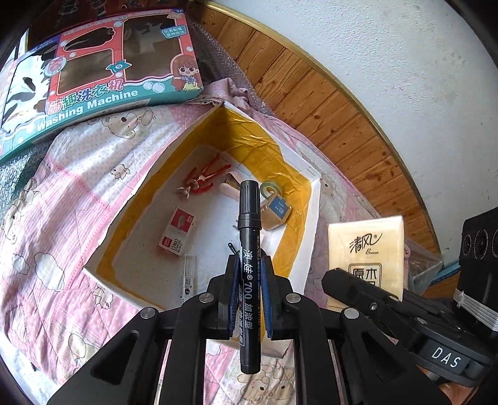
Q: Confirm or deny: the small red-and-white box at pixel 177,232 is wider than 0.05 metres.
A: No.
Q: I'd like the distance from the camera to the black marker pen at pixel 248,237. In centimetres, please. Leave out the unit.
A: 12.2
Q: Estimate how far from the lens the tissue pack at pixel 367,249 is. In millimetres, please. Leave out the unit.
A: 105
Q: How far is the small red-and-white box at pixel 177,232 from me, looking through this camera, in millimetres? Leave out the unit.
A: 274
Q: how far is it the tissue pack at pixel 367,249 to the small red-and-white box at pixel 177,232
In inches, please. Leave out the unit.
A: 9.8
